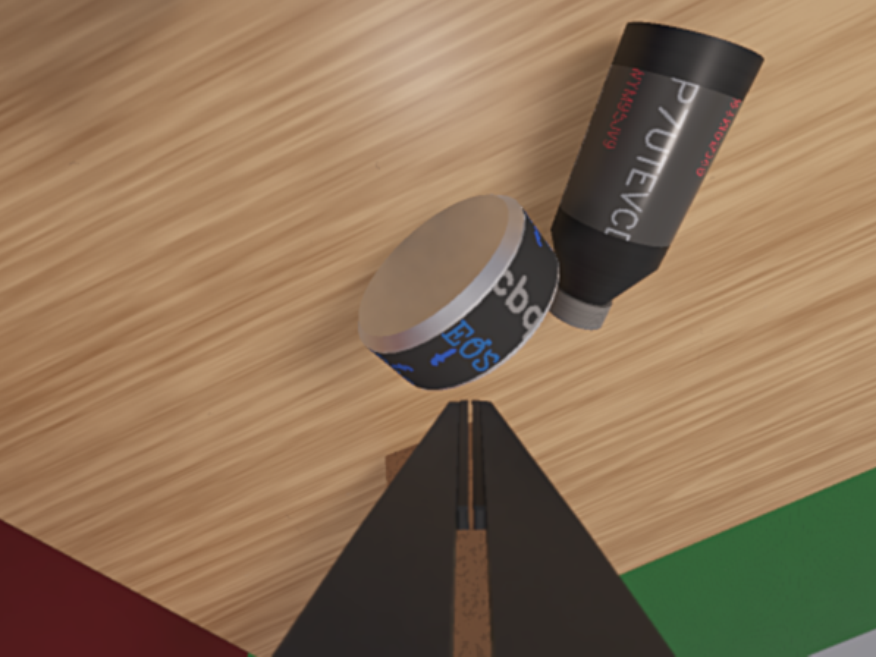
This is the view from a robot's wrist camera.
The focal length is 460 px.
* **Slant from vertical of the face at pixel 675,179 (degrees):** 89
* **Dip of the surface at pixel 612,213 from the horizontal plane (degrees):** 38
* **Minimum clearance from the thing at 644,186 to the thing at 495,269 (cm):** 0.8
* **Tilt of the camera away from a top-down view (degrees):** 35
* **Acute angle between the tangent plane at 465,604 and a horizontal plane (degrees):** 90
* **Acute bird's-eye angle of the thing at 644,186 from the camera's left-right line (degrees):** 77
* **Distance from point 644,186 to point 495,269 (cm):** 7.2
